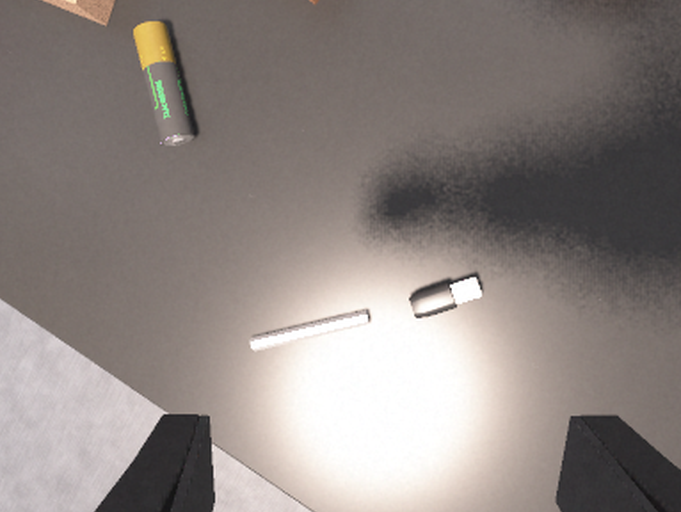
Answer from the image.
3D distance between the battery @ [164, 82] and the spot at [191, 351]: 17 centimeters
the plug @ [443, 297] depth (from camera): 35 centimeters
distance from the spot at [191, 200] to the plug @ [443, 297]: 17 centimeters
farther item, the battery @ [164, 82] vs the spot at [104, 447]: the spot at [104, 447]
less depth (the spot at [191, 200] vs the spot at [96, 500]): the spot at [191, 200]
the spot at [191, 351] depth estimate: 38 centimeters
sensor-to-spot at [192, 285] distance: 38 centimeters
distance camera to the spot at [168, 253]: 39 centimeters
